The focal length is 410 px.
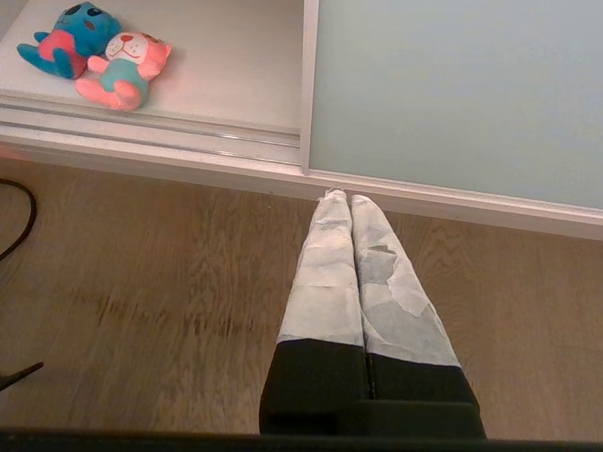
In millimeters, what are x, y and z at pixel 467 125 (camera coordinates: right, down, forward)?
(244, -146, 586)

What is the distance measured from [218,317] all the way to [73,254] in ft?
0.979

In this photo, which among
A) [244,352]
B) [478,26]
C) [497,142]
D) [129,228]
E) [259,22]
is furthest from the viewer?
[259,22]

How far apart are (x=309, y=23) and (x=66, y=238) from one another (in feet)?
1.958

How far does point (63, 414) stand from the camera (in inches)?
25.26

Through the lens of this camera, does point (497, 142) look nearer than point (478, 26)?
No

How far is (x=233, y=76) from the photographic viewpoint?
0.836 metres

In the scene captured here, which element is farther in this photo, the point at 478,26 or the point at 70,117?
the point at 70,117

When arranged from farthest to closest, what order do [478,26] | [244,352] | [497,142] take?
1. [244,352]
2. [497,142]
3. [478,26]

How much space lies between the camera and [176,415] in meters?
0.644

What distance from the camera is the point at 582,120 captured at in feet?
1.835

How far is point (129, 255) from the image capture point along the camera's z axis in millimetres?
756

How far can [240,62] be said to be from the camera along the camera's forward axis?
33.54 inches

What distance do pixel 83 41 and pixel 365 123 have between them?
578mm

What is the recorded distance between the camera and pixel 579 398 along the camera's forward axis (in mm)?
672

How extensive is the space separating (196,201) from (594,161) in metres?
0.699

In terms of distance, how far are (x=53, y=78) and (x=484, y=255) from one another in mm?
929

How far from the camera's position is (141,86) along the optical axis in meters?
0.757

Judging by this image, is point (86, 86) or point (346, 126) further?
point (86, 86)

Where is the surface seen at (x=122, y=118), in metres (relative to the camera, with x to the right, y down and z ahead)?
(-0.347, -0.208, 0.796)

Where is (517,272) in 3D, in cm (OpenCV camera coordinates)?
(41.6, 8.9, 76.6)

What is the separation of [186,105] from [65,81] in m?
0.253

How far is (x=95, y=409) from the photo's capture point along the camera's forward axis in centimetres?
64.5
